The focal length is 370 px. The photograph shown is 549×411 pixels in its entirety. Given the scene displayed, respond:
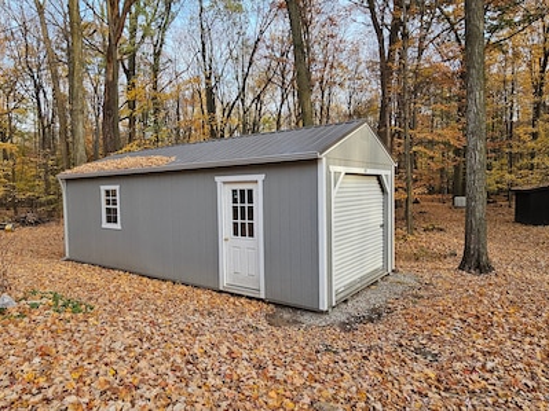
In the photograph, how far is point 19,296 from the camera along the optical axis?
4.61 metres

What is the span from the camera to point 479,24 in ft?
23.1

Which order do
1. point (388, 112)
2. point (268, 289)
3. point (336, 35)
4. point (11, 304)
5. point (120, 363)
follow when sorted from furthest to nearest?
point (336, 35) > point (388, 112) > point (268, 289) > point (11, 304) > point (120, 363)

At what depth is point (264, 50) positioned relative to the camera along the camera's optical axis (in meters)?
18.5

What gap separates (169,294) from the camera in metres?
6.16

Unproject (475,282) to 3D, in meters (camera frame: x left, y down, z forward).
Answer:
(-3.48, 1.34, 6.62)

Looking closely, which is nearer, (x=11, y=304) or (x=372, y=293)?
(x=11, y=304)

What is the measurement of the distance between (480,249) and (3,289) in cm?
777

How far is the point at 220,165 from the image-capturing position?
613cm

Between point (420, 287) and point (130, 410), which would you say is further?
point (420, 287)

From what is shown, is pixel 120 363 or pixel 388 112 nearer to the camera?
pixel 120 363

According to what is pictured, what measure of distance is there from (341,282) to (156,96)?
1315cm

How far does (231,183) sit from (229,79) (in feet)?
48.6

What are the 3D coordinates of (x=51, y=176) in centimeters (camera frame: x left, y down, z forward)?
(1121, -146, 1816)

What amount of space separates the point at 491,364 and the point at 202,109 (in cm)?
1819

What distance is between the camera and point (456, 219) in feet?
51.0

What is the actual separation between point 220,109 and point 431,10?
11655 mm

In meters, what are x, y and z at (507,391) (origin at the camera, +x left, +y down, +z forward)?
(-1.95, 1.56, 3.21)

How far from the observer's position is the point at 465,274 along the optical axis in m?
7.27

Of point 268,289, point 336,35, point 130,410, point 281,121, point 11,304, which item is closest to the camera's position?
point 130,410

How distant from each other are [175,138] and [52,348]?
16.8m

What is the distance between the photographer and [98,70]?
18.3 metres

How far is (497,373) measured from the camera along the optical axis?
3.52 metres
